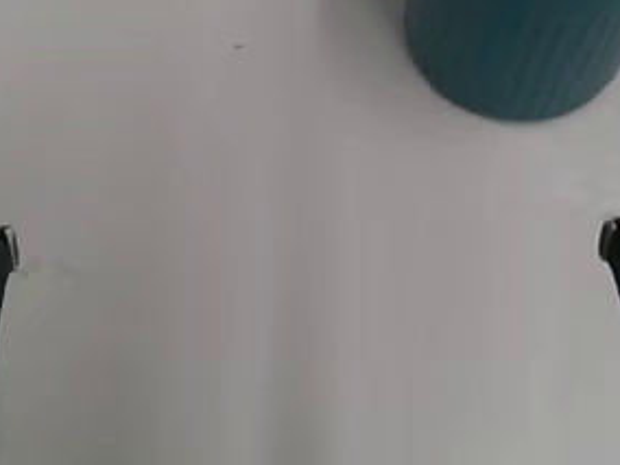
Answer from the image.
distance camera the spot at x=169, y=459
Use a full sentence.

The estimated depth of the spot at x=169, y=459 from the camera is 227 mm.

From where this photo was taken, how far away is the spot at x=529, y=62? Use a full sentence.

From the lens, the spot at x=529, y=62 is about 247 mm away.

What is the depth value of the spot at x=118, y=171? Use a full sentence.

The spot at x=118, y=171 sits 264 mm from the camera.

